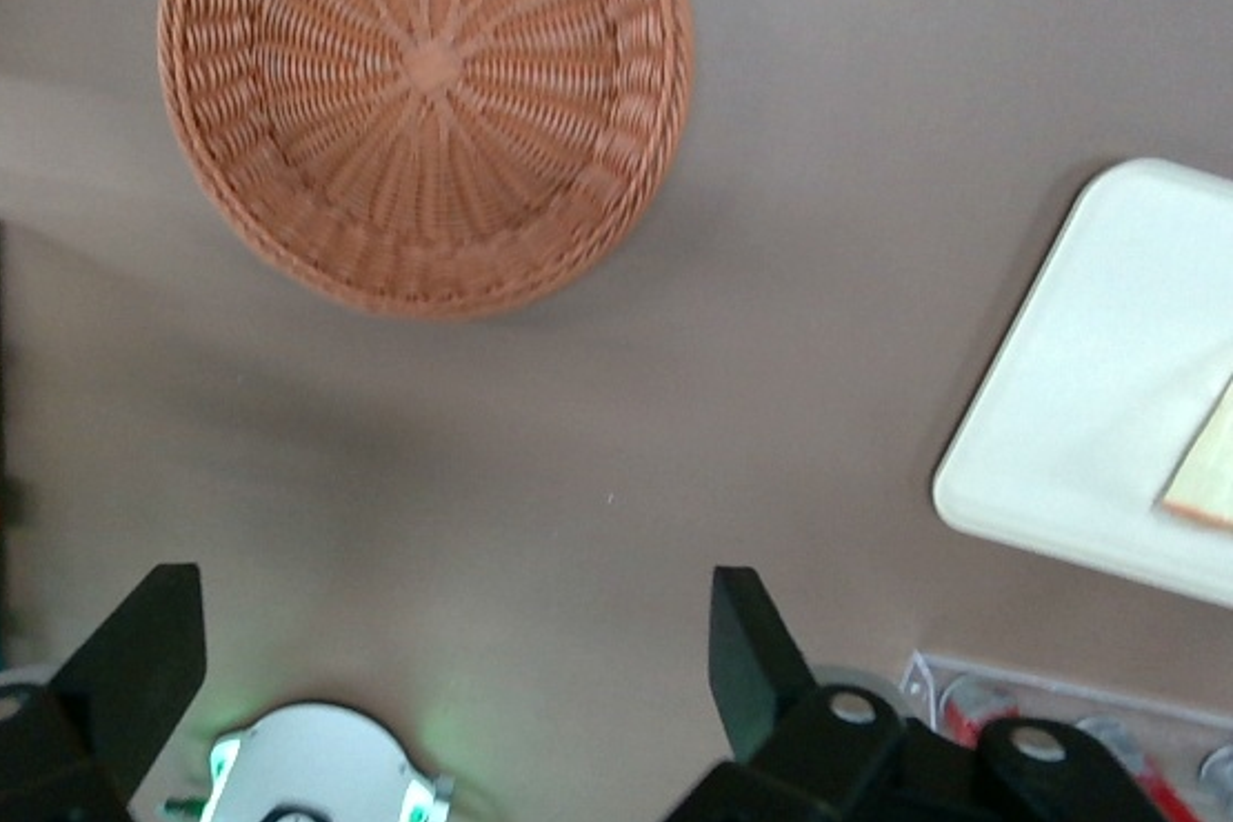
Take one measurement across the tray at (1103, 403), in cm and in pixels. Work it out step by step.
Real size ≈ 27.7 cm
Opposite edges: (1076, 563), (1188, 170)
Size in the image = sqrt((1188 - 1076)^2 + (563 - 170)^2) = 409 px
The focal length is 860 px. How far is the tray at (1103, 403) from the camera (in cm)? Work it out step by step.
Depth = focal length * real size / size in the image = 860 * 27.7 / 409 = 58.2 cm
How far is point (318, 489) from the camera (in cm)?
63.4
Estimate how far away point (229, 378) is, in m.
0.608
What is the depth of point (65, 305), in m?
0.598
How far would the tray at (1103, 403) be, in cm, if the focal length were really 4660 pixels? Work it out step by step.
Depth = focal length * real size / size in the image = 4660 * 27.7 / 409 = 315.6 cm
